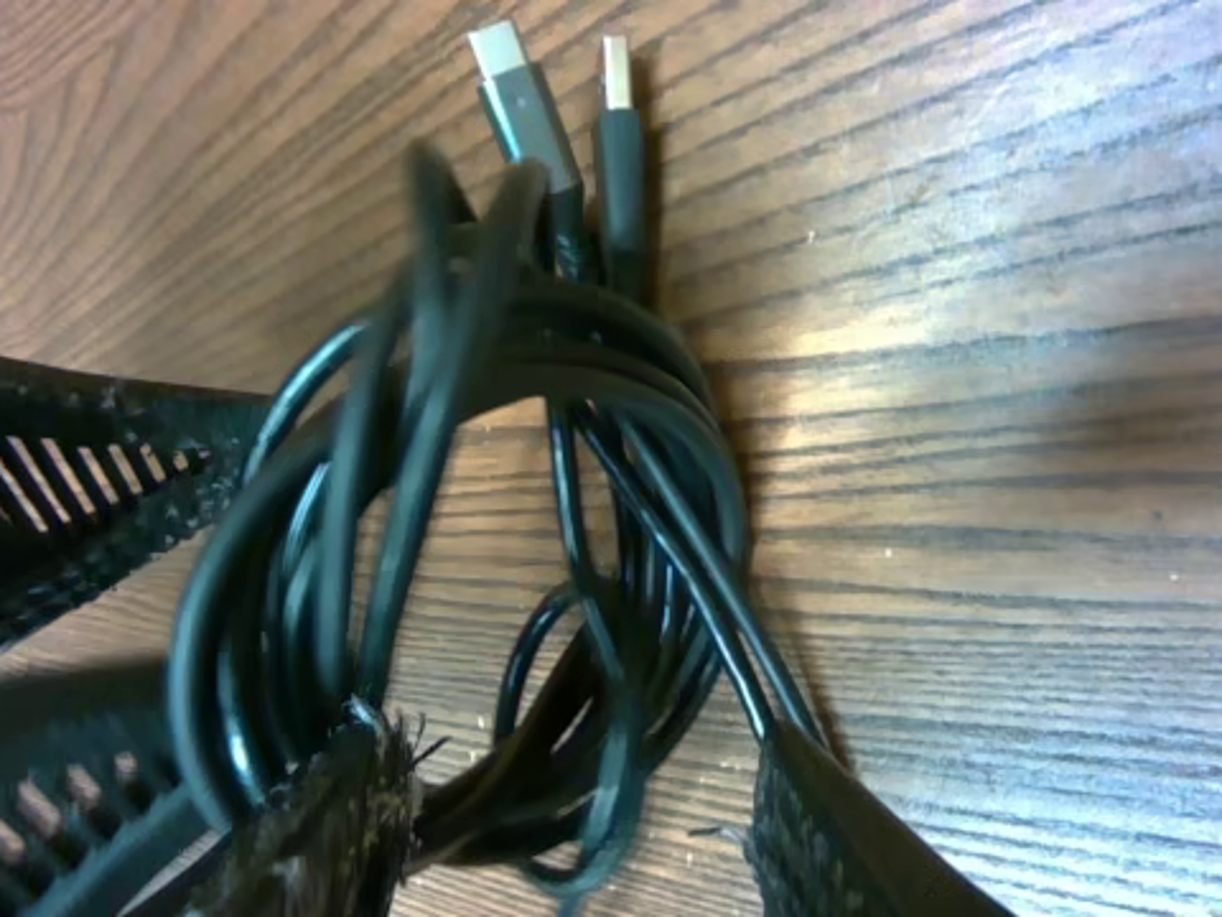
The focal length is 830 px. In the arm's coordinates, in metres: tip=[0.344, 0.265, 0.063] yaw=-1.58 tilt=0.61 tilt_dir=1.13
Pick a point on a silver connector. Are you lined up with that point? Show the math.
Silver connector: pixel (617, 64)
Going straight down, the gripper lands at: (797, 585)
Error right in the picture ≈ -0.038 m
Error up in the picture ≈ 0.095 m
Picture right, in the arm's axes = (cos(yaw), sin(yaw)) = (cos(-1.58), sin(-1.58)) = (-0.009, -1.000)
Picture up, in the arm's axes = (-sin(yaw), cos(yaw)) = (1.000, -0.009)
Move = error right × picture right + error up × picture up = -0.038 × (-0.009, -1.000) + 0.095 × (1.000, -0.009) = (0.095, 0.037) m
Goal = tip + move = (0.344, 0.265) + (0.095, 0.037) = (0.439, 0.302) m
Distance to move = √(0.095² + 0.037²) = 0.102 m
Lined up (within 0.02 m)? 0.102 ≥ 0.02, so no
